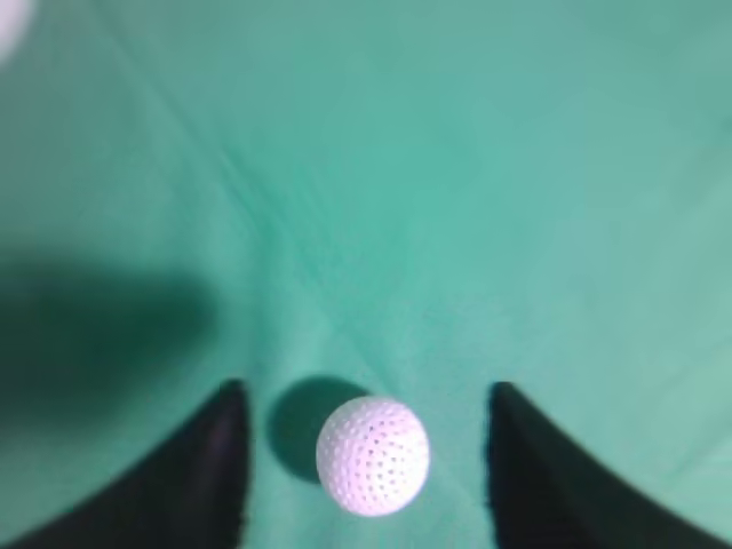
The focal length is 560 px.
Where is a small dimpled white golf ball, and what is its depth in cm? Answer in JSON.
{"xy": [374, 456], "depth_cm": 20.8}
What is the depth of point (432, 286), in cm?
25.6
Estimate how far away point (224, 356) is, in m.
0.25
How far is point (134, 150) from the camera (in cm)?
26.0
